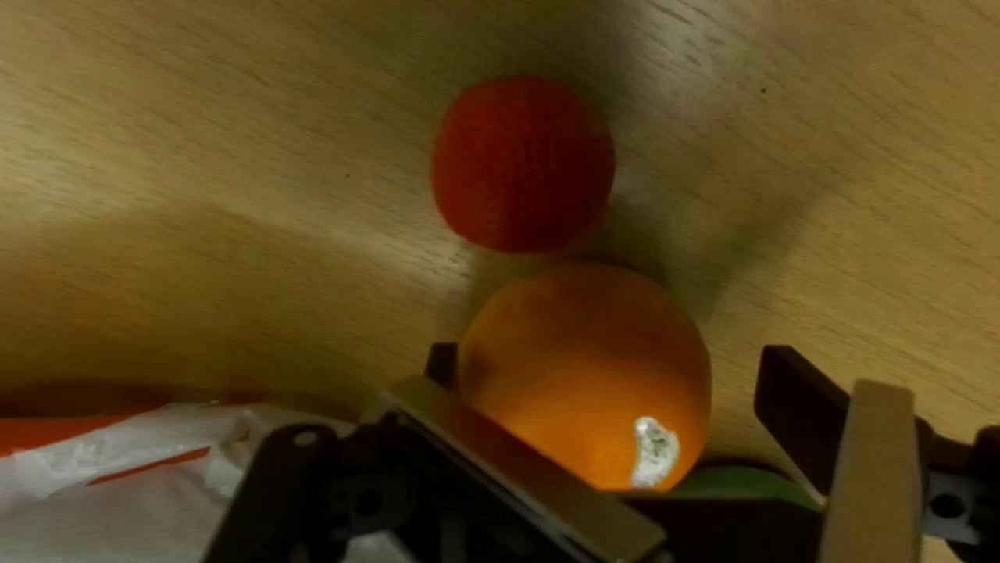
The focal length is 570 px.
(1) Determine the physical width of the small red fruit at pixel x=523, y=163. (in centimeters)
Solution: 4 cm.
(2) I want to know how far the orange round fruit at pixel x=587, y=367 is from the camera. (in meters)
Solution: 0.14 m.
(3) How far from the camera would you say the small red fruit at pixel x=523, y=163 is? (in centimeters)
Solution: 12 cm.
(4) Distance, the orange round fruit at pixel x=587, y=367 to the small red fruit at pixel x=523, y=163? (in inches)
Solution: 2 in.
